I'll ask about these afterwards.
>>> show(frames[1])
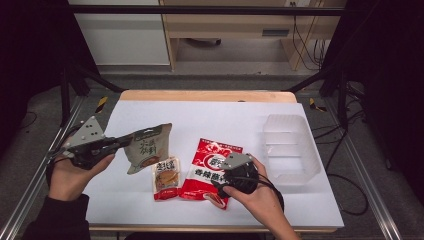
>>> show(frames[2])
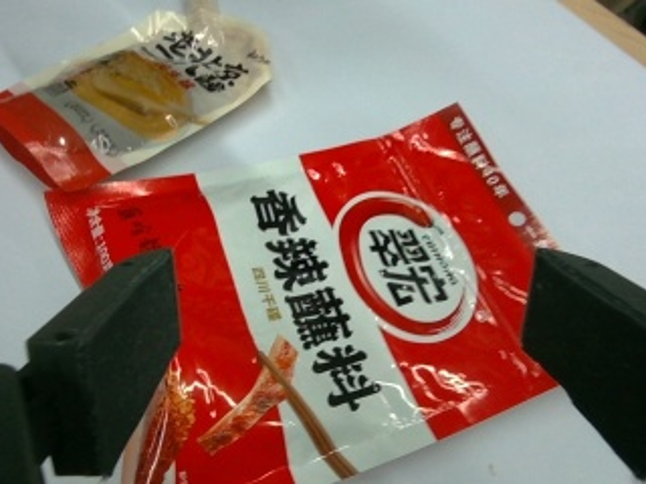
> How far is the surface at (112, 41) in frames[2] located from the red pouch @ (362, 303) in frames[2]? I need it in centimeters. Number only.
21.9
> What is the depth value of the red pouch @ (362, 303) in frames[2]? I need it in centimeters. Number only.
20.3
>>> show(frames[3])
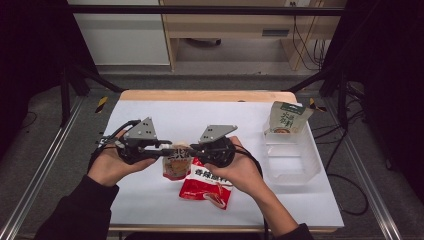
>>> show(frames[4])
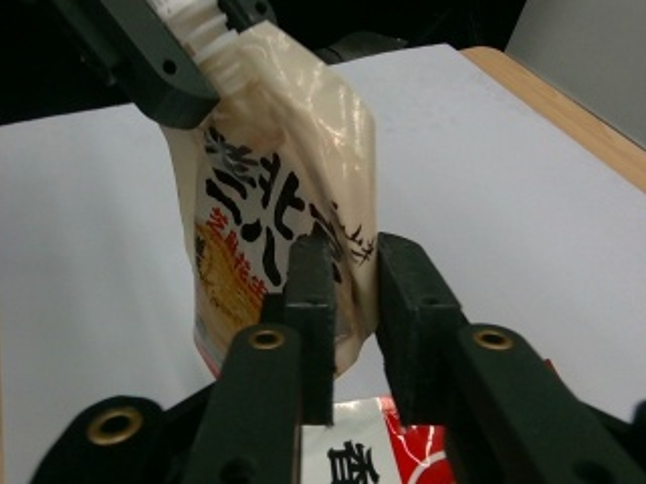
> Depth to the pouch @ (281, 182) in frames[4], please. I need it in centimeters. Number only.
11.6
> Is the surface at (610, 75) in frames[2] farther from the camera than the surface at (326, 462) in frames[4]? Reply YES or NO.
YES.
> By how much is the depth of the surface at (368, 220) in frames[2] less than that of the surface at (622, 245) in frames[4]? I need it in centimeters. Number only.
11.6
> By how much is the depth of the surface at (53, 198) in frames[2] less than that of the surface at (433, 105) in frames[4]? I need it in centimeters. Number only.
25.9
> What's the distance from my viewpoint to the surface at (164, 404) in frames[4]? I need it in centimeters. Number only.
24.4
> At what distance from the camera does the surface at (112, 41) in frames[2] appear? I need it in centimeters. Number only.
26.3
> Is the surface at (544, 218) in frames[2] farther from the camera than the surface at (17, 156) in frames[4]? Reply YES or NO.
NO.
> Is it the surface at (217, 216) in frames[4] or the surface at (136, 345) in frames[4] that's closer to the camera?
surface at (217, 216) in frames[4]
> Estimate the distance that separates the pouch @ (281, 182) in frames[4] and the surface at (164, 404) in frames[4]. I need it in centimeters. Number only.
18.4
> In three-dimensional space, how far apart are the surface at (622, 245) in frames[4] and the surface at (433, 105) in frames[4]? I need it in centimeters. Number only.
21.5
